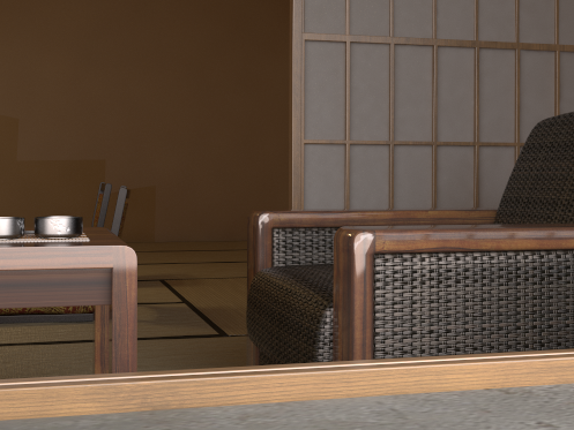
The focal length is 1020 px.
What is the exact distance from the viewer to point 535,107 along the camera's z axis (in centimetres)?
360

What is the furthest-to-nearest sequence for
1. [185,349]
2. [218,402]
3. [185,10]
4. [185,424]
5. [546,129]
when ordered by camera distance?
1. [185,10]
2. [185,349]
3. [546,129]
4. [218,402]
5. [185,424]

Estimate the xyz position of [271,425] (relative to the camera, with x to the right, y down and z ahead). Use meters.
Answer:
(-0.01, 0.21, 1.03)

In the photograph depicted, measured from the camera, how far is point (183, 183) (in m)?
8.74

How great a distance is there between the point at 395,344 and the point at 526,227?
1.02 feet

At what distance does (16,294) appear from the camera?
170 cm

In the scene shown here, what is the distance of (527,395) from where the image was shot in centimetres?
115

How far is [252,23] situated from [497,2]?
5106mm

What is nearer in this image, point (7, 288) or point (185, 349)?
point (7, 288)

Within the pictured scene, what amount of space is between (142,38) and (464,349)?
7237 millimetres

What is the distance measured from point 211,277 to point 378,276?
4.29 meters

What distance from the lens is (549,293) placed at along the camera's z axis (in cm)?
177

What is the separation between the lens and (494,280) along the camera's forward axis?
1.74m

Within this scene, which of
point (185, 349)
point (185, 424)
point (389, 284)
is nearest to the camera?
point (185, 424)

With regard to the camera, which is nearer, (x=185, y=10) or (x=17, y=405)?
(x=17, y=405)

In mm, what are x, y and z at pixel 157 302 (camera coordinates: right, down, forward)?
(-597, 405, 4825)

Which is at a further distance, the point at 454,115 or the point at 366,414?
the point at 454,115

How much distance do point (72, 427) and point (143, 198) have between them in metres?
7.71

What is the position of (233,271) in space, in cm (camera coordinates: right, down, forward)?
(-32, 34, 625)

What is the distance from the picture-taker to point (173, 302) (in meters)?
4.83

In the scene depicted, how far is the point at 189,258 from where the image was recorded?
281 inches

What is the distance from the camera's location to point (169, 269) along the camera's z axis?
6412mm

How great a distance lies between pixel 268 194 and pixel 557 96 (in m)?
5.96
